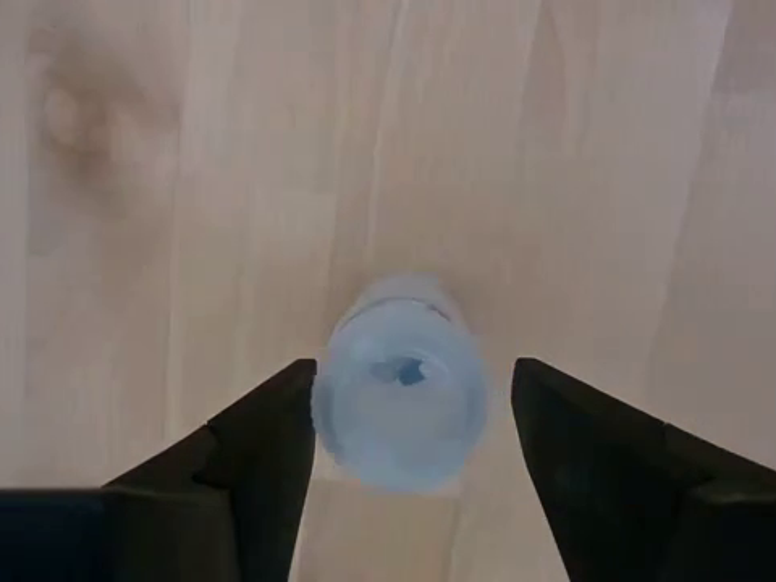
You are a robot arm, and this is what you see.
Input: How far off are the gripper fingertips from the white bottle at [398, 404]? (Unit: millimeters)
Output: 18
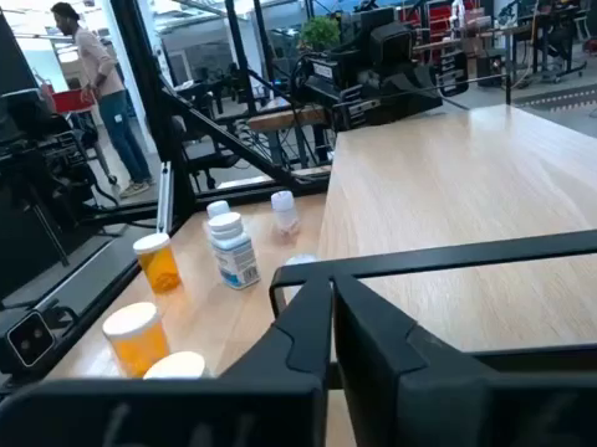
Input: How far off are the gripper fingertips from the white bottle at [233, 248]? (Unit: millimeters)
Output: 368
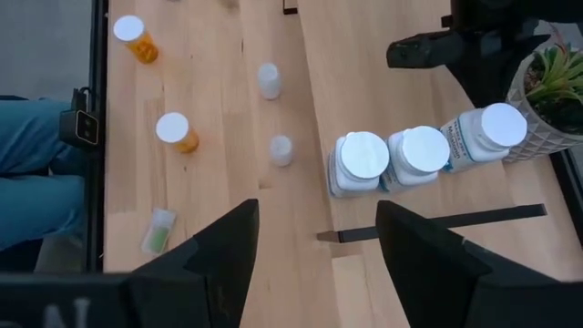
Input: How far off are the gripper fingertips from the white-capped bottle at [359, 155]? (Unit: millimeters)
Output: 137
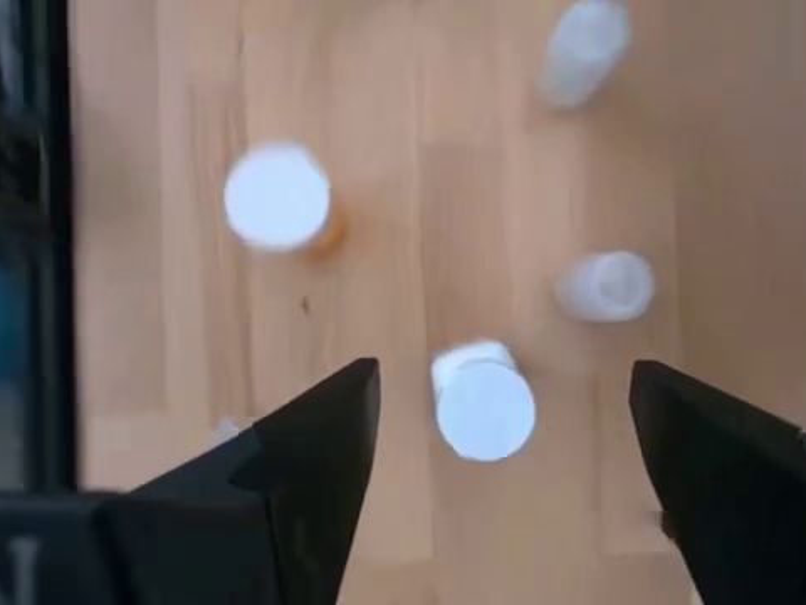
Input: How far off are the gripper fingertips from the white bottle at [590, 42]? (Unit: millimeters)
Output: 197
